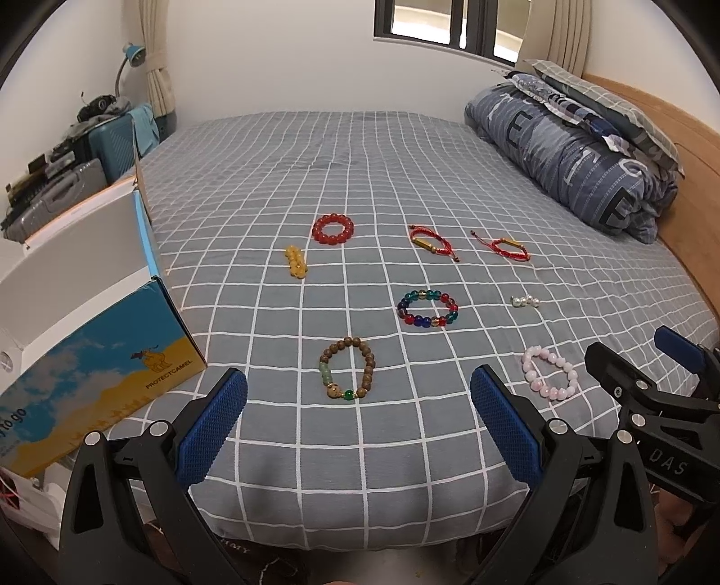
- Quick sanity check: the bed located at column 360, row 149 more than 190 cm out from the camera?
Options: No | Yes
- No
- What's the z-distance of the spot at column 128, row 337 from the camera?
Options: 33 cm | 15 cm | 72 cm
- 15 cm
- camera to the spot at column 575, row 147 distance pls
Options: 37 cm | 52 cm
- 52 cm
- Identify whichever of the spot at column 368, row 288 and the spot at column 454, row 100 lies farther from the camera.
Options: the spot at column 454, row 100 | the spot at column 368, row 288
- the spot at column 454, row 100
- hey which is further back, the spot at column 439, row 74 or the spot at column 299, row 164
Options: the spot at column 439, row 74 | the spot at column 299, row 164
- the spot at column 439, row 74
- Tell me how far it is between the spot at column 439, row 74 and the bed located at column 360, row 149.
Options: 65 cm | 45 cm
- 65 cm
